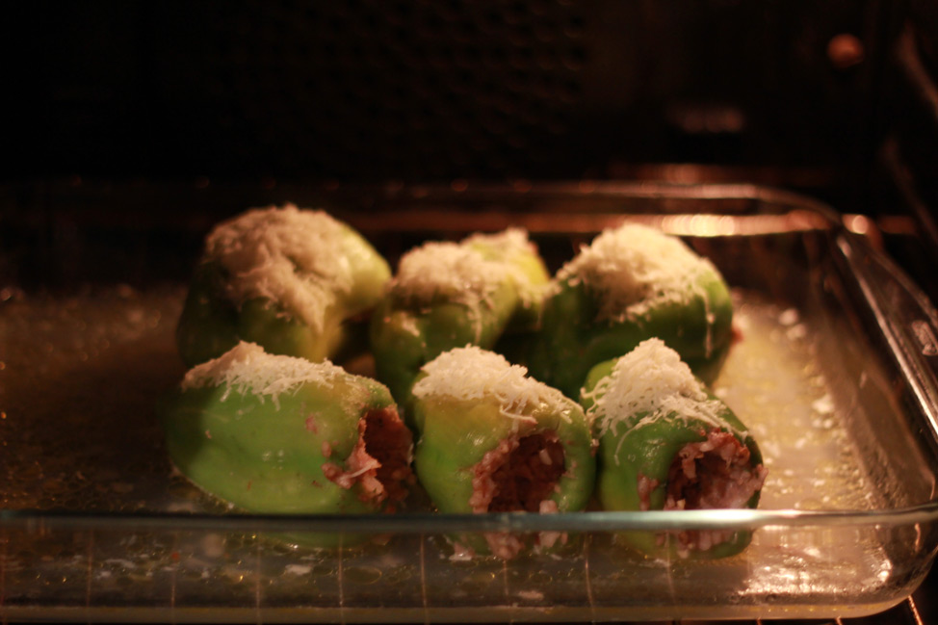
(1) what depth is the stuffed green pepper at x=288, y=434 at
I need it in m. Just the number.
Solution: 0.506
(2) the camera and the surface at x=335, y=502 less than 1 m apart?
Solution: Yes.
